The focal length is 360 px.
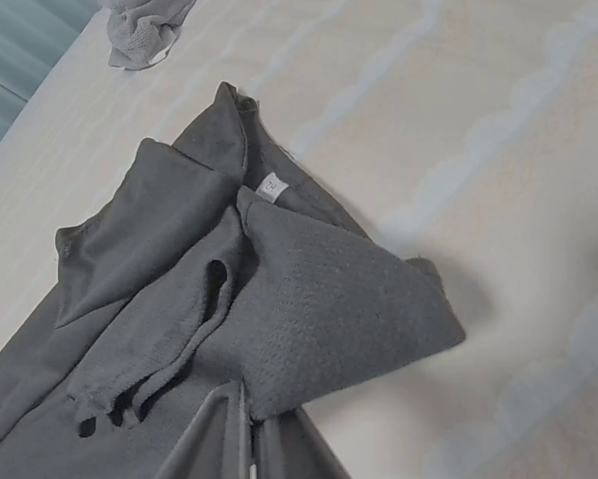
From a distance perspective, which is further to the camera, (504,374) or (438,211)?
(438,211)

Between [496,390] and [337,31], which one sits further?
[337,31]

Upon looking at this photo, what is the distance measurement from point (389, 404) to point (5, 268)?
0.522 meters

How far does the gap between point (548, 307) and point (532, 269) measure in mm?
14

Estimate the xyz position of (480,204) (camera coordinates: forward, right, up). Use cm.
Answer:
(12.9, 6.9, 1.2)

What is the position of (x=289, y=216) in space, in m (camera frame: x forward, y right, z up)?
(0.146, -0.004, 0.009)

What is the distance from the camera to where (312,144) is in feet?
0.609

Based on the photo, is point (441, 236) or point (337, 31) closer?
point (441, 236)

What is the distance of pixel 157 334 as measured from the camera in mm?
178

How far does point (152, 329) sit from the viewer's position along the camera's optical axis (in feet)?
0.599

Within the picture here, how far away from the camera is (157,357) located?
0.171 m

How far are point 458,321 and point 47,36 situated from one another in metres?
1.764

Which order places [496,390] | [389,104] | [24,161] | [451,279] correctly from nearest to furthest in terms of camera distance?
1. [496,390]
2. [451,279]
3. [389,104]
4. [24,161]

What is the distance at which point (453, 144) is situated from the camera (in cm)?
14.3

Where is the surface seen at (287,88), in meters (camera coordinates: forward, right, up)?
(0.214, -0.006, 0.094)

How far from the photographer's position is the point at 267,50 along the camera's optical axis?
0.243 meters

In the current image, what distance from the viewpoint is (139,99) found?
1.112 feet

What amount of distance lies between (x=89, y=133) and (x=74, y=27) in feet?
4.257

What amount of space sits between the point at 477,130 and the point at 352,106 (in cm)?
6.7

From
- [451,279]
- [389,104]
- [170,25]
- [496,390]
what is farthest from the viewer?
[170,25]

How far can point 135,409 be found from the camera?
0.558 feet

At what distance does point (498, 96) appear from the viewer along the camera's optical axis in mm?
138

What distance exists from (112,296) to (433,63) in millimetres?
228
